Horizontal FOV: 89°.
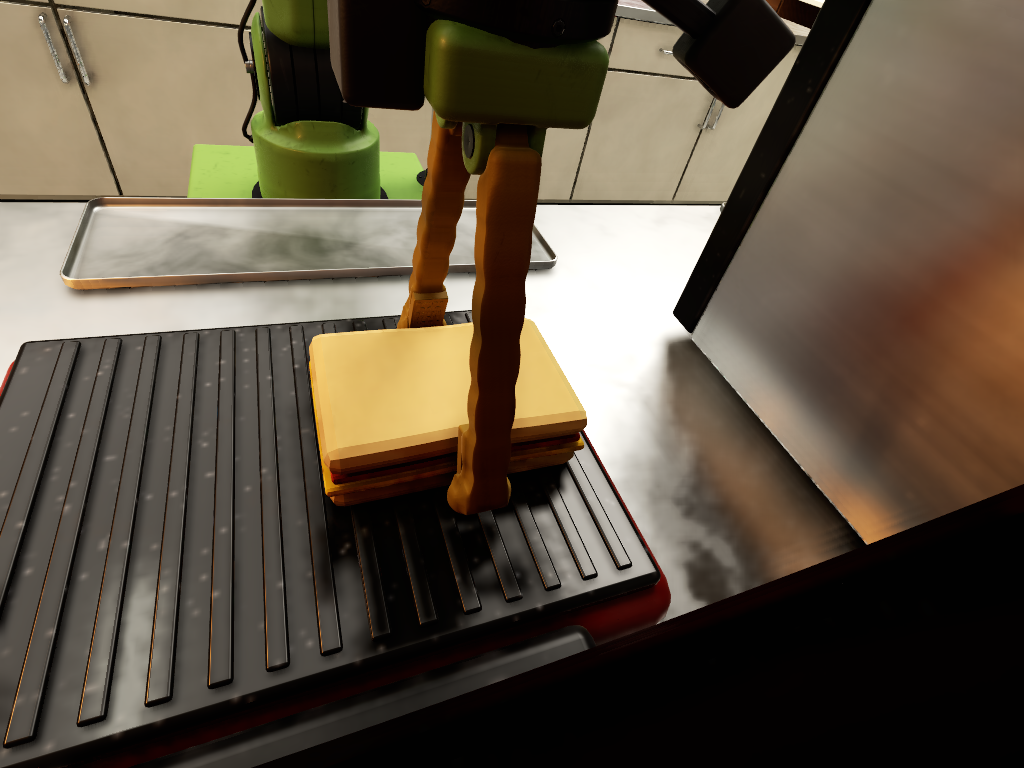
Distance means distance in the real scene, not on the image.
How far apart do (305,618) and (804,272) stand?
1.129 ft

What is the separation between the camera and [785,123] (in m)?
0.338

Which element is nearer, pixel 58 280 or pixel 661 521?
pixel 661 521

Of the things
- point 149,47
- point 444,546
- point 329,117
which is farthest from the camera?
point 149,47

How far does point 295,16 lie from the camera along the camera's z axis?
1.953 feet

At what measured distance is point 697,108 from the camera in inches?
92.96

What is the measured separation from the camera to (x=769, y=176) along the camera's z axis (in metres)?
0.354

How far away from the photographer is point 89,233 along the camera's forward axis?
1.381ft

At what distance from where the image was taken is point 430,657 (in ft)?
0.665

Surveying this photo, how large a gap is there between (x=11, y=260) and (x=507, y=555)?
0.437 meters

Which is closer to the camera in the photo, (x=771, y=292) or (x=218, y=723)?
(x=218, y=723)

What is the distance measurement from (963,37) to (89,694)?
0.446 meters

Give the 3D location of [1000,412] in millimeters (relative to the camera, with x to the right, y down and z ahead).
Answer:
(236, 14, 249)

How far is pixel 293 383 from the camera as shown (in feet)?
0.909

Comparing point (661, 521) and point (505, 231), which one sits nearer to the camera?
point (505, 231)

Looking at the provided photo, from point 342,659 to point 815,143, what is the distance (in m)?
0.376

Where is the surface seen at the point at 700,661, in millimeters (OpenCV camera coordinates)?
(60, 88, 164)

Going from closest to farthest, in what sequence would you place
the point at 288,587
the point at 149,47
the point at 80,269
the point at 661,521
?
1. the point at 288,587
2. the point at 661,521
3. the point at 80,269
4. the point at 149,47

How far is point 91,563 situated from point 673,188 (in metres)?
2.841

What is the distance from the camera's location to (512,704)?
14.4 cm

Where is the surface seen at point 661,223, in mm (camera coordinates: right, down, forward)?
(183, -197, 634)

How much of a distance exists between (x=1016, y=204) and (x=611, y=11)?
0.227m

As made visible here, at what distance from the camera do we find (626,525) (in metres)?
0.251
